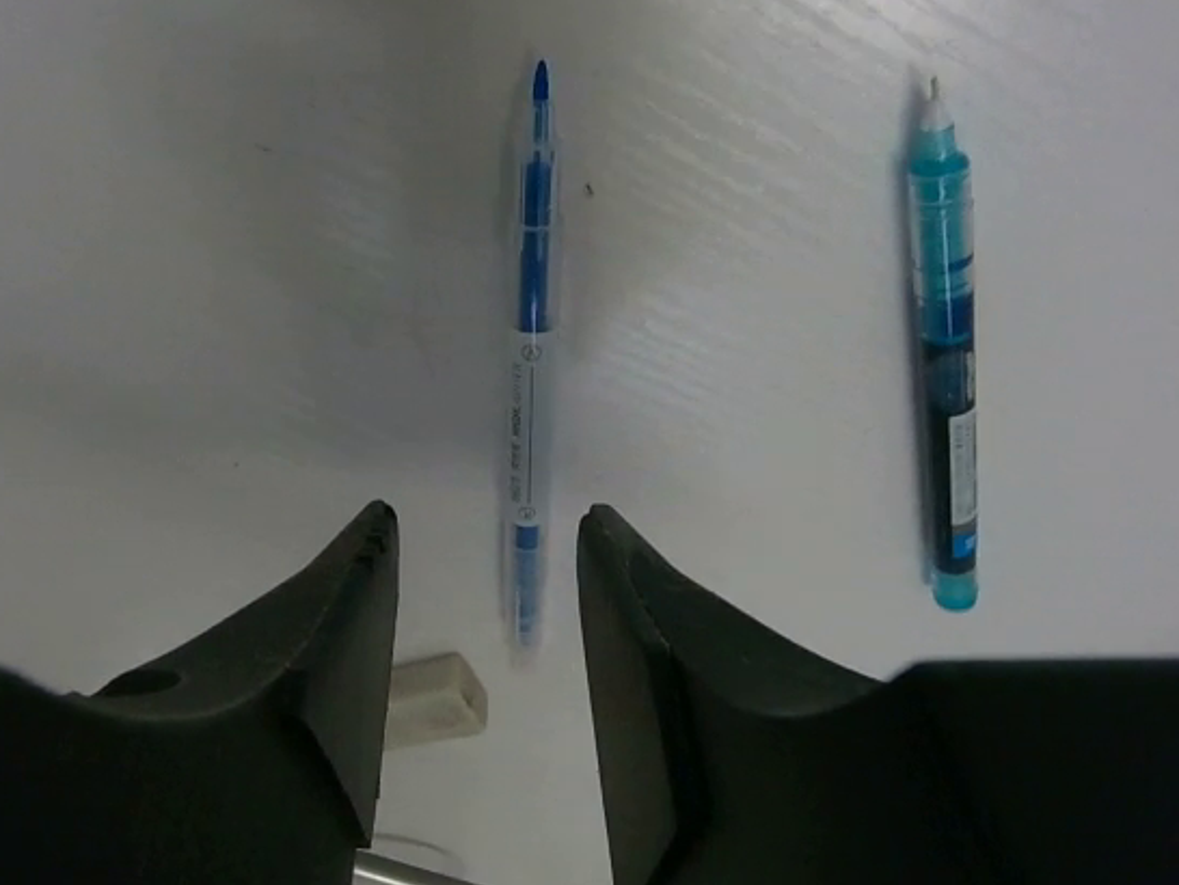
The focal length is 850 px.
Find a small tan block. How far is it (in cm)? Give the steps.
Position in the image: (435, 700)
Opposite edges: (422, 656), (440, 741)
Size in the image = √((440 − 422)² + (741 − 656)²) = 87 px
Real size ≈ 2.4 cm
Depth = focal length × real size ÷ size in the image = 850 × 2.4 ÷ 87 = 23.4 cm
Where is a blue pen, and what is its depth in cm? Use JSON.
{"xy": [530, 342], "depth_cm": 15.7}
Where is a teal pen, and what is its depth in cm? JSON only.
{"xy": [944, 385], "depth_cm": 15.7}
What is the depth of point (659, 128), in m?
0.138
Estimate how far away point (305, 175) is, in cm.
14.6
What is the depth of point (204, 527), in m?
0.197
